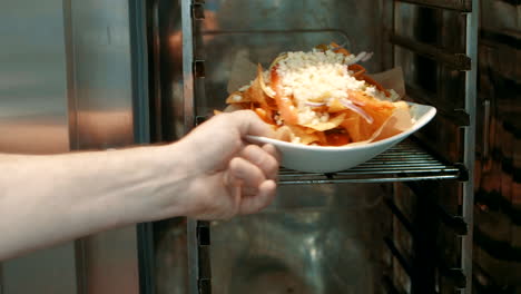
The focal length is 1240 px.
What distance is the food on plate near column 318, row 97 from the camera at? Answer in a sentence.
The food on plate near column 318, row 97 appears at a camera distance of 1.7 m.
How far away from the viewer does the tortilla chip near column 327, row 124 sit? Answer in a sentence.
The tortilla chip near column 327, row 124 is at a depth of 1.7 m.
